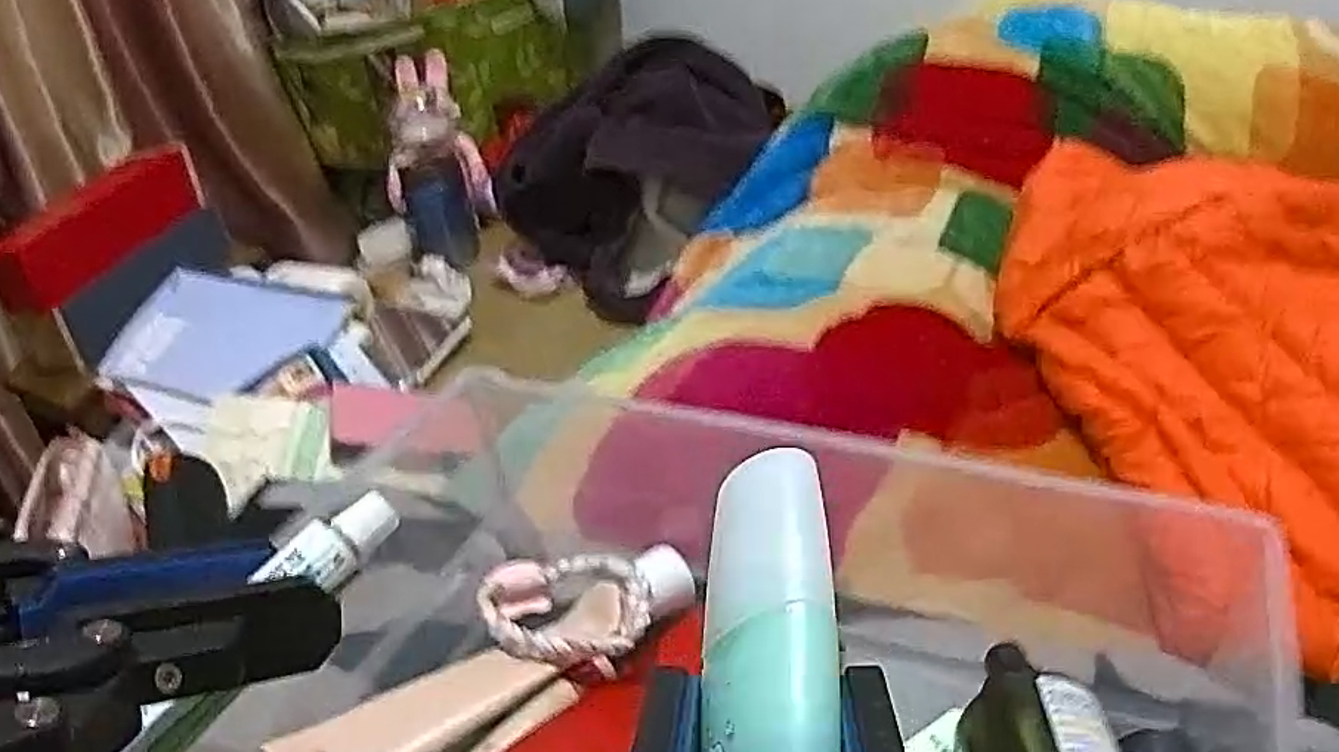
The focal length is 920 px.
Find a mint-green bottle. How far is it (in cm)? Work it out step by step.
Pixel: (769, 721)
Edge pixels: (700, 717), (839, 713)
Apparent span = √((839 - 700)² + (717 - 713)²) = 139 px
Actual span ≈ 1.7 cm
Distance from the camera = focal length · actual span / apparent span = 920 · 1.7 / 139 = 11.3 cm
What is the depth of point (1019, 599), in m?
0.26
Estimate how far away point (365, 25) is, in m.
1.51
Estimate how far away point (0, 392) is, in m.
1.32
